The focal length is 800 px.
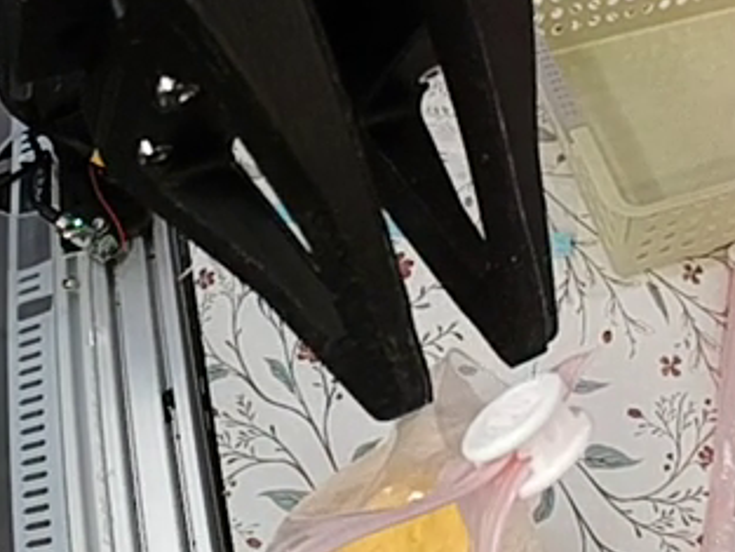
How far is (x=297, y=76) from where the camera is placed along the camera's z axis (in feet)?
0.358

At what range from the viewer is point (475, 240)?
0.153m

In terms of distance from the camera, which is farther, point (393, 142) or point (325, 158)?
point (393, 142)

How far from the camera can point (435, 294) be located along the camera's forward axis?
49.0 centimetres

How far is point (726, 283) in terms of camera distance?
0.460 meters

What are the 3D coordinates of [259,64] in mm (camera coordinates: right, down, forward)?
(-15, -29, 106)

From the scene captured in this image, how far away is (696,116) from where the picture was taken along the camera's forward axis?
519 millimetres

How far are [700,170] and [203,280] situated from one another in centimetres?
33.8

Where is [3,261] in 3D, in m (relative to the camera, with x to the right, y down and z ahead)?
(-0.272, -0.007, 0.559)

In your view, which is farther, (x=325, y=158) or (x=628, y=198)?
(x=628, y=198)

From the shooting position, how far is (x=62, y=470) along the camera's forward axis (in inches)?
18.37

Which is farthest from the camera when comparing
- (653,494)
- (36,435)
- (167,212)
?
(36,435)

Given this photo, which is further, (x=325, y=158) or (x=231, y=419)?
(x=231, y=419)

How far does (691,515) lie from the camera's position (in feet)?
1.309

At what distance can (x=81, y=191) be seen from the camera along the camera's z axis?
1.833ft

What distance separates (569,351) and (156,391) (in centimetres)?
25.2

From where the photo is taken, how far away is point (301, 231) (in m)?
0.118

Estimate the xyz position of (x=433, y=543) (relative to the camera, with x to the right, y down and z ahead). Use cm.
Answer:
(2.0, 7.7, 22.2)

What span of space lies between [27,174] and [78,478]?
0.264 meters

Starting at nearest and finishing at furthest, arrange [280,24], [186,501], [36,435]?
[280,24], [186,501], [36,435]

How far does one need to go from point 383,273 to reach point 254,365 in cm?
38.0

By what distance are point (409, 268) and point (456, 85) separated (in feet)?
1.216
